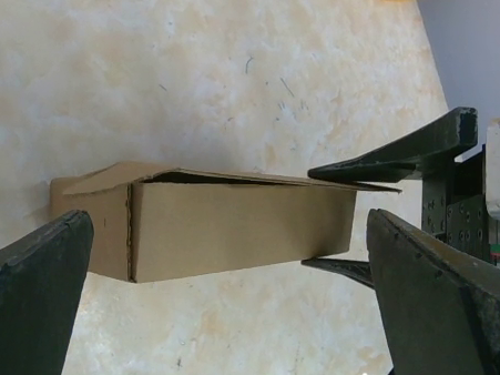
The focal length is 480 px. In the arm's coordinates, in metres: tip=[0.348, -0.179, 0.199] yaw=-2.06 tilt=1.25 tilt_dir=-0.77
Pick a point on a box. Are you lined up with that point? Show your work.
Box: pixel (189, 223)
Where the gripper would land, going straight down: (32, 257)
Gap right in the image: about 0.042 m
Gap up in the image: about 0.012 m
Image right, in the arm's axes = (cos(yaw), sin(yaw)) = (cos(-2.06), sin(-2.06)) = (-0.470, -0.883)
Image up, in the arm's axes = (-sin(yaw), cos(yaw)) = (0.883, -0.470)
Move = gap right * image right + gap up * image up = 0.042 * (-0.470, -0.883) + 0.012 * (0.883, -0.470) = (-0.009, -0.043) m
Goal = tip + move = (0.348, -0.179) + (-0.009, -0.043) = (0.339, -0.222) m
Length of the move = sqrt((-0.009)^2 + (-0.043)^2) = 0.044 m
Lined up (within 0.02 m)? 0.044 >= 0.02, so no
